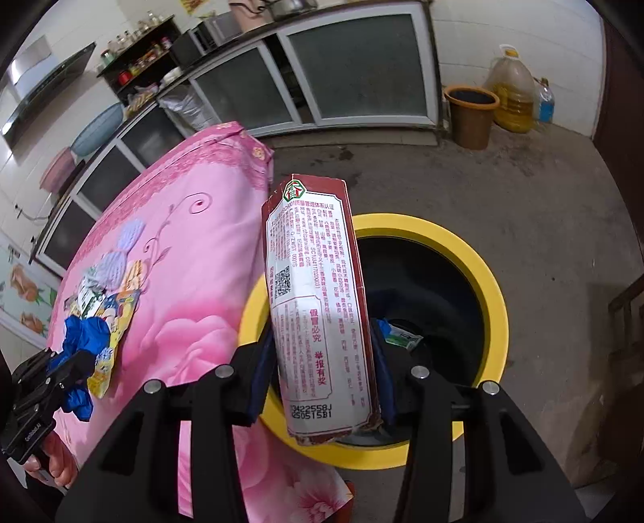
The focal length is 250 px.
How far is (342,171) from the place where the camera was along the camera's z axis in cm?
111.4

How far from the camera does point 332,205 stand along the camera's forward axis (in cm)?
11.6

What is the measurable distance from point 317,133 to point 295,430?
1.381 m

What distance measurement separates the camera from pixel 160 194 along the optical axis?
0.445 meters

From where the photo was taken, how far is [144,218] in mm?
414

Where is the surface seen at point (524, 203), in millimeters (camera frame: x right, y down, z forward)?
(814, -234, 723)

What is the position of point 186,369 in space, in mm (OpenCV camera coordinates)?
(-132, 105, 198)

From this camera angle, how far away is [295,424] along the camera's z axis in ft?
0.261

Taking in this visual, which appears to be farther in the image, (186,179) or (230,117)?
(230,117)

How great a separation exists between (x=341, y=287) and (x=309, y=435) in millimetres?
61

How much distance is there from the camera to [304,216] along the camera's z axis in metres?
0.109

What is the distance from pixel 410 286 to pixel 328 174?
0.926 meters

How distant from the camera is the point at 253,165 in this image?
609 mm

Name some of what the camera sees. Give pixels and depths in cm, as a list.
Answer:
- bin (493, 290): 19.8 cm
- box (318, 306): 9.2 cm

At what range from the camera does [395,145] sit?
110.6 cm

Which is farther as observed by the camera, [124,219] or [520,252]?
[520,252]

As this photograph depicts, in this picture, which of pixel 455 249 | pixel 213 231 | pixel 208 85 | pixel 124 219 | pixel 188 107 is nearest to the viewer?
pixel 455 249

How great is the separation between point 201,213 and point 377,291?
297 millimetres
